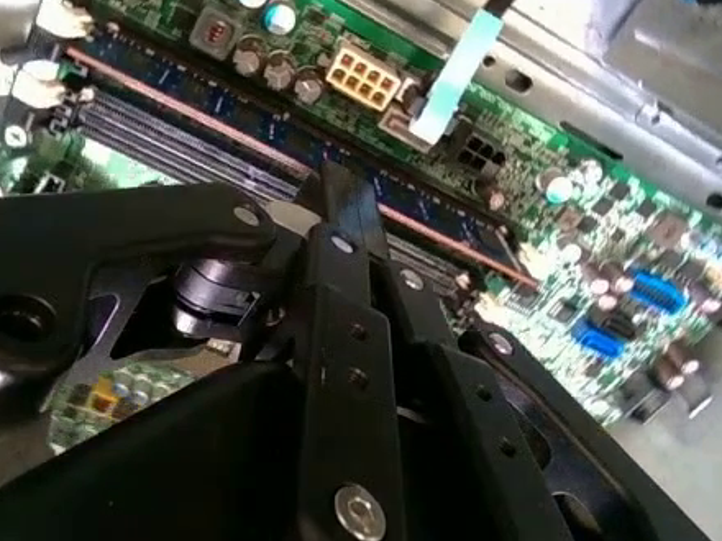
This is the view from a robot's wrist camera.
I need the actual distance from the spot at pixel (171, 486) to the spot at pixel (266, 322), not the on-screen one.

approximately 4.8 centimeters

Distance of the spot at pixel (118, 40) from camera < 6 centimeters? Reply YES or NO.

NO

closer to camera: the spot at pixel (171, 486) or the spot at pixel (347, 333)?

the spot at pixel (171, 486)

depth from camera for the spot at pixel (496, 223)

approximately 20.3 centimeters

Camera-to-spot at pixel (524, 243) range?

approximately 20.4 centimeters

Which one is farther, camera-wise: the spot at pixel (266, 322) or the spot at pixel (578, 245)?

the spot at pixel (578, 245)

